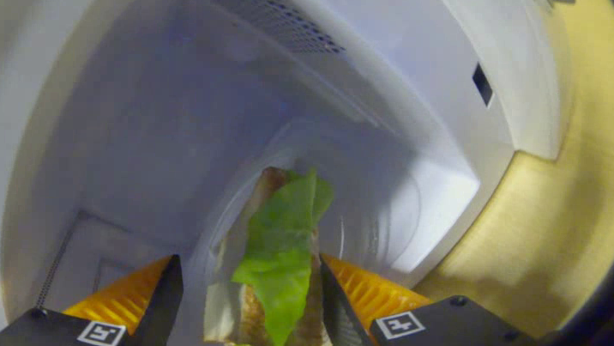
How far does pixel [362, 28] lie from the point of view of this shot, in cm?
6.6 centimetres
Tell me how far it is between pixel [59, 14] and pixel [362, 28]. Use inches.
3.0 inches
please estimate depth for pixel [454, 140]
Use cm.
10.4 centimetres
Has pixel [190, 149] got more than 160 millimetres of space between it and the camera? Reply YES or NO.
YES
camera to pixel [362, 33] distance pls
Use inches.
2.6 inches
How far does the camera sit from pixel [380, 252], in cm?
16.2 centimetres
